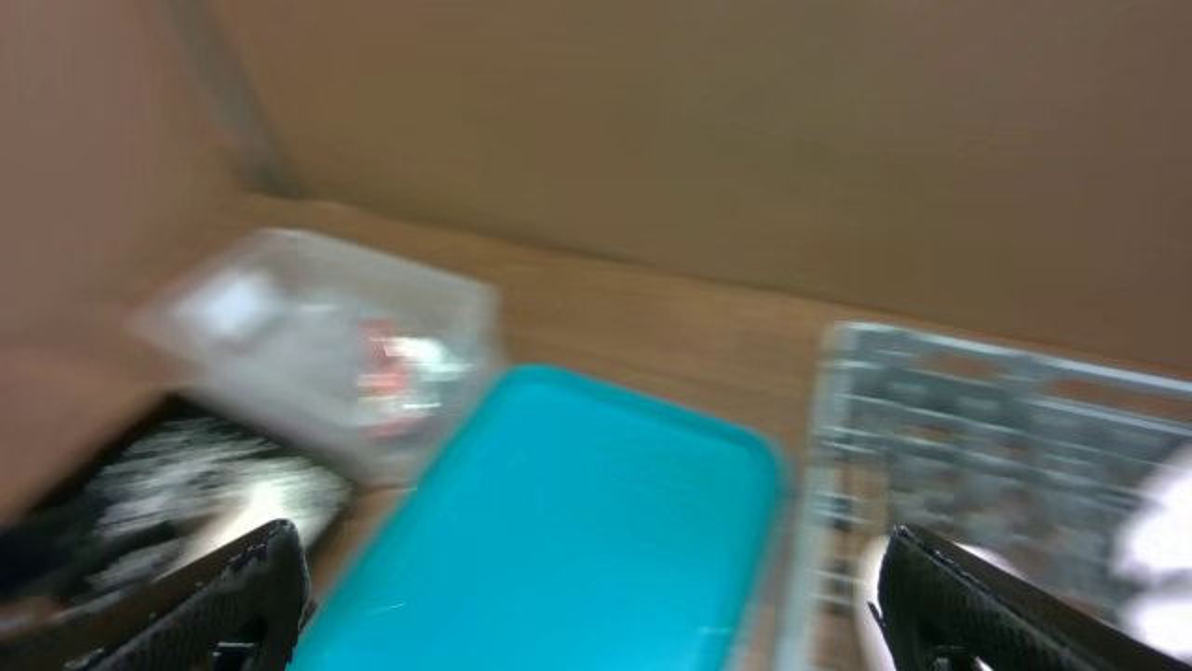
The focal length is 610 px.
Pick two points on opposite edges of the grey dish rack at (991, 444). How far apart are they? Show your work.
Physical span ≈ 23.6 cm
Opposite edges: (805, 493), (1110, 537)
Apparent span = √((1110 - 805)² + (537 - 493)²) = 308 px
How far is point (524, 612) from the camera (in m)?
0.474
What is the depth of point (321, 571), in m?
0.515
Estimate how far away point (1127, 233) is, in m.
0.522
